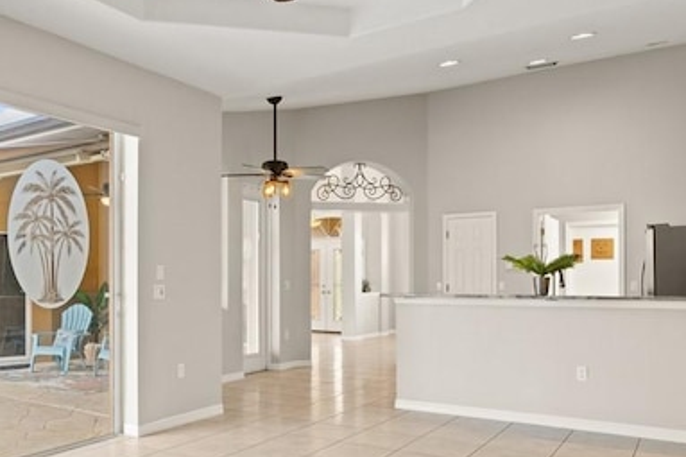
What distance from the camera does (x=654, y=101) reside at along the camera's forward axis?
23.1 feet

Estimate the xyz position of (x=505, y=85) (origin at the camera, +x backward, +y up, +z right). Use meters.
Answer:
(-7.87, 1.65, 1.86)

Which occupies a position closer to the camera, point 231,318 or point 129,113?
point 129,113

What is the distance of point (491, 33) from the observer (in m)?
4.86

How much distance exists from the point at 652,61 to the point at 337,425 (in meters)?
4.91

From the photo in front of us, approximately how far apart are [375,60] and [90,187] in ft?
8.13

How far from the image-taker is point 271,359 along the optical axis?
867cm

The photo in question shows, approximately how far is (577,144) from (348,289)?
6.80 metres

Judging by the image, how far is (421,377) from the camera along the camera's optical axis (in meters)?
6.05

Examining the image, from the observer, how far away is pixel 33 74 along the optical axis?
4.16m

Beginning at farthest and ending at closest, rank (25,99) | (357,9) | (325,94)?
(325,94) > (357,9) > (25,99)

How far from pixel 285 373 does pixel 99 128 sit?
15.0 ft

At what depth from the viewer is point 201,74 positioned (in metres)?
5.37

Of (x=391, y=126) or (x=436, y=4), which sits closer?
(x=436, y=4)

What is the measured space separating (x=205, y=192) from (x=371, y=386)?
10.1 ft

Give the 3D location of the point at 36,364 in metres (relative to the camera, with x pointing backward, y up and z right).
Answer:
(-4.22, -0.95, -2.14)

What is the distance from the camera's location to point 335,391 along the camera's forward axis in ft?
22.8

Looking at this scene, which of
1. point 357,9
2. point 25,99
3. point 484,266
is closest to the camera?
point 25,99

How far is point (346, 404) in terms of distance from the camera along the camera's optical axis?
246 inches

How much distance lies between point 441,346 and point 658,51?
380cm

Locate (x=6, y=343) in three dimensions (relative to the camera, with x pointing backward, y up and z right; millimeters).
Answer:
(-4005, -759, -2238)

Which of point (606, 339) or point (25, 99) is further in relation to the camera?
point (606, 339)

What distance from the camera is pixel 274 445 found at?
4645 millimetres
